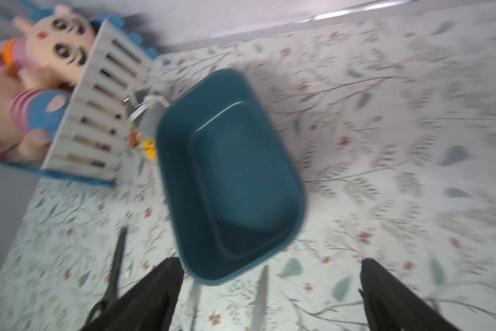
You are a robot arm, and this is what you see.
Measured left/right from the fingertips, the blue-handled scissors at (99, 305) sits 29.1 centimetres left.
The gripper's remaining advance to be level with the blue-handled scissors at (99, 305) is 12.5 centimetres.
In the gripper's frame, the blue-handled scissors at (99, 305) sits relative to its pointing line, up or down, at 26.4 centimetres down.
